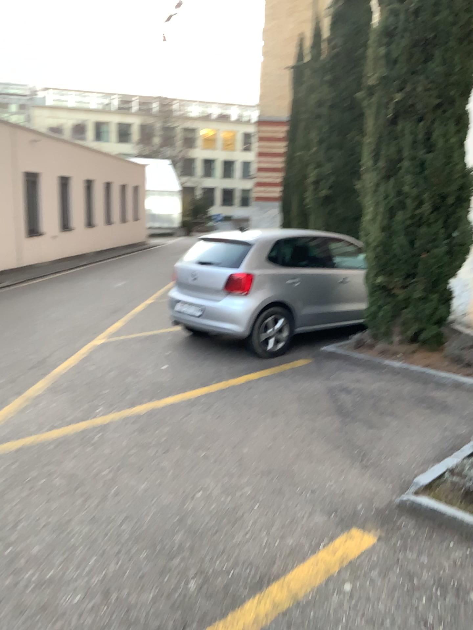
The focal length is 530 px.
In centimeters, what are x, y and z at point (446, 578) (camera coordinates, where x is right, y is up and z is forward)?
(95, -123, 239)

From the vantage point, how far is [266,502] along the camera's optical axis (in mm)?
2996

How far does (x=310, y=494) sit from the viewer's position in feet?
10.1

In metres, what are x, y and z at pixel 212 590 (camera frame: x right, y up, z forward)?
(-0.10, -1.21, 2.25)

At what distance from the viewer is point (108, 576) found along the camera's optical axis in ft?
7.72

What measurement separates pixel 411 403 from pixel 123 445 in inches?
102

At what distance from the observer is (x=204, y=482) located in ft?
10.5

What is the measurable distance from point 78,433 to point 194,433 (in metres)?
0.86

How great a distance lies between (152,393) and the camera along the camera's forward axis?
4.89 m

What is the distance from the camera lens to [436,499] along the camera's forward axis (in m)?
2.93

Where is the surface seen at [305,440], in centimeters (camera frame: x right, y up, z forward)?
(51, -97, 387)

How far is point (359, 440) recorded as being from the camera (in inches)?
153

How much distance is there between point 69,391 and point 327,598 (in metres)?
3.29

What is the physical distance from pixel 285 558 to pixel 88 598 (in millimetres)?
887

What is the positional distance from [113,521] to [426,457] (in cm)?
210

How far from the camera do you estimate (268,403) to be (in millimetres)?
4691

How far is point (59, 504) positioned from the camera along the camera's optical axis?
115 inches
